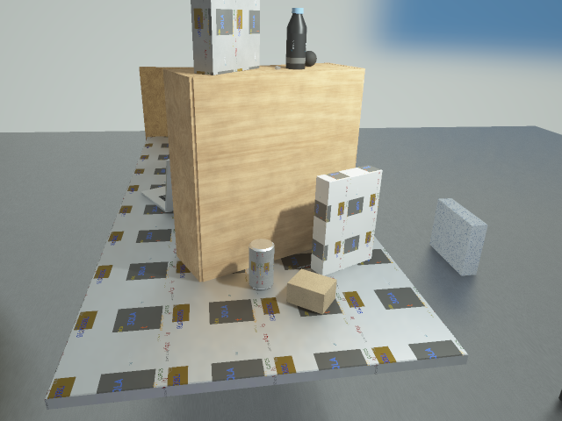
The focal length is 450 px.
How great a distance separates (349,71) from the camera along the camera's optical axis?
4.048ft

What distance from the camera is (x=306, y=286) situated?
110.0 cm

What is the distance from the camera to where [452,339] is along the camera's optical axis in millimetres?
1021

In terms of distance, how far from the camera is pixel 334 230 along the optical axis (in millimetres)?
1212

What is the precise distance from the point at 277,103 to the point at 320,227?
0.34m

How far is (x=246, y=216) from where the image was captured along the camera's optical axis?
3.979 feet

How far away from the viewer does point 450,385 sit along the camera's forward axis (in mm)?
1814

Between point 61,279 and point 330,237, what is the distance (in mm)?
1836

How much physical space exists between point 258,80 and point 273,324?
58.7cm

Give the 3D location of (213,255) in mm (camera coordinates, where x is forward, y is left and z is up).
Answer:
(1199, 180, -121)

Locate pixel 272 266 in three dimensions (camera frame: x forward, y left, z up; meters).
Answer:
(1.172, 0.022, -0.146)

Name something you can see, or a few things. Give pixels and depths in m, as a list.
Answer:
- bottle [296, 40]: 1.166 m
- box [311, 291]: 1.086 m
- can [261, 264]: 1.147 m

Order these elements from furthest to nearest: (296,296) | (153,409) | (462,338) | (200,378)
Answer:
1. (462,338)
2. (153,409)
3. (296,296)
4. (200,378)

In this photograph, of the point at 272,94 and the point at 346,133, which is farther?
the point at 346,133

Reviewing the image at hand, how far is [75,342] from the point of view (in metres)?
0.98

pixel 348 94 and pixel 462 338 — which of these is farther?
pixel 462 338

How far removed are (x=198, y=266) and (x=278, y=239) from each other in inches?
9.88

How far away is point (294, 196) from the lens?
1.28 metres
